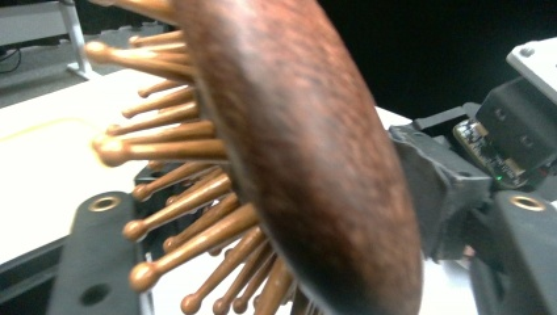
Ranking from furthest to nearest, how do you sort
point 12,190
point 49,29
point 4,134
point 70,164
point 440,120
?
1. point 49,29
2. point 4,134
3. point 70,164
4. point 12,190
5. point 440,120

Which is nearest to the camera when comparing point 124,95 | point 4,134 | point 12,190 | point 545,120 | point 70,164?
point 545,120

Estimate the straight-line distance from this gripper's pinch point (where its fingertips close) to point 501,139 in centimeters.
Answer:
12.5

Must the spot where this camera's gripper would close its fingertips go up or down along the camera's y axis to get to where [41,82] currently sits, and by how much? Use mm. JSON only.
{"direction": "up", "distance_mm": 403}

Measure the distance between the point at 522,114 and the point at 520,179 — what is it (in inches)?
1.46

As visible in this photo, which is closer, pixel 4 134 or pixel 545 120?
pixel 545 120

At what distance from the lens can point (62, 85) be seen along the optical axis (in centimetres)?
149.9

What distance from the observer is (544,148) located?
13.8cm

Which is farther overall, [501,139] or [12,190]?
[12,190]

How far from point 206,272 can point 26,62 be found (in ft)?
6.75

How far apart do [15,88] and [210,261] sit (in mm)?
1777

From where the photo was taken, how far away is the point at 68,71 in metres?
1.61

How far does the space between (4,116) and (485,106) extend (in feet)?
1.68

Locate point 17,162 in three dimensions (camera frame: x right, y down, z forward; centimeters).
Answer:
(-27.2, 0.5, 29.5)

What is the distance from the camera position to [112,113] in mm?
383

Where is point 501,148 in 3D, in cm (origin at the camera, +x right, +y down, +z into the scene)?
(12.7, -0.5, 16.1)

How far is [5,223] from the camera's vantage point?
24.3 centimetres

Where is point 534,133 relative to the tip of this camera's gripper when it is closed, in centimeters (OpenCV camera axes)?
(11.7, -1.4, 2.9)

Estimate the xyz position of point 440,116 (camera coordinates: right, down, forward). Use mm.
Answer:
(105, -27, 183)

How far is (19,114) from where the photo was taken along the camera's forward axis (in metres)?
0.37

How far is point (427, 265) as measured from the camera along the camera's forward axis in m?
0.28

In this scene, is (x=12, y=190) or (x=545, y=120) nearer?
(x=545, y=120)

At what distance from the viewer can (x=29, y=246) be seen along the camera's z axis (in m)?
0.23

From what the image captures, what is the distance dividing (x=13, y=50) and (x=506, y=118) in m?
2.32

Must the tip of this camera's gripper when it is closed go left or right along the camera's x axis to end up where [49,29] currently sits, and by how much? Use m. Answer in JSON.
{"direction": "left", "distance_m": 1.139}

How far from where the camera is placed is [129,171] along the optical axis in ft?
1.01

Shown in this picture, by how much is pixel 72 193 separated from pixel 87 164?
0.137ft
